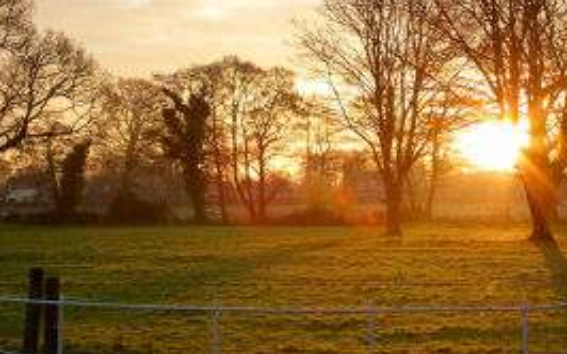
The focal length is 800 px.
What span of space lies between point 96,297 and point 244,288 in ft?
12.0

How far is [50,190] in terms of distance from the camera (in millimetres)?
70242

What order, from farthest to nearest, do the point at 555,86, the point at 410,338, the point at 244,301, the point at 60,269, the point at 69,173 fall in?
the point at 69,173 → the point at 555,86 → the point at 60,269 → the point at 244,301 → the point at 410,338

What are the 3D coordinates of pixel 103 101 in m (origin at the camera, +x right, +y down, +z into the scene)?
(-13.19, -5.68, 61.61)

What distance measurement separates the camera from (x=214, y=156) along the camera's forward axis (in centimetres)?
6591

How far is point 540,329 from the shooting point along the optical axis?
14.6 meters

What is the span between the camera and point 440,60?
36.5 meters

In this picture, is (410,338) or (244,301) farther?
(244,301)

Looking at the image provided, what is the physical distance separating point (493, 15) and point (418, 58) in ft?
21.8

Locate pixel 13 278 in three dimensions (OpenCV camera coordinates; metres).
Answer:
(-7.54, 2.85, 24.02)

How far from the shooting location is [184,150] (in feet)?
213

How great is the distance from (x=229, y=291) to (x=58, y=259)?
1152 cm

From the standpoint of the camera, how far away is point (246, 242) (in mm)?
41865

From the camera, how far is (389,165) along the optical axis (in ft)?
143

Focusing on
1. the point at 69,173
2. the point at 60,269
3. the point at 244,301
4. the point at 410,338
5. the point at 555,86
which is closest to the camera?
the point at 410,338

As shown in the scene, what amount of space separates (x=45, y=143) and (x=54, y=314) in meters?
47.1

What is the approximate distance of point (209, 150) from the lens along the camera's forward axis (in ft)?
215

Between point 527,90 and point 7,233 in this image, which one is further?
point 7,233

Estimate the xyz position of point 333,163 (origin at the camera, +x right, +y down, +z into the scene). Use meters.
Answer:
(4.23, -1.16, 66.10)

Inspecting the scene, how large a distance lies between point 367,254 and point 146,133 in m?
38.8

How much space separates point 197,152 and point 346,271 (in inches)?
1604

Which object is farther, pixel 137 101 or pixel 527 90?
pixel 137 101

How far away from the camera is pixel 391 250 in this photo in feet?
109
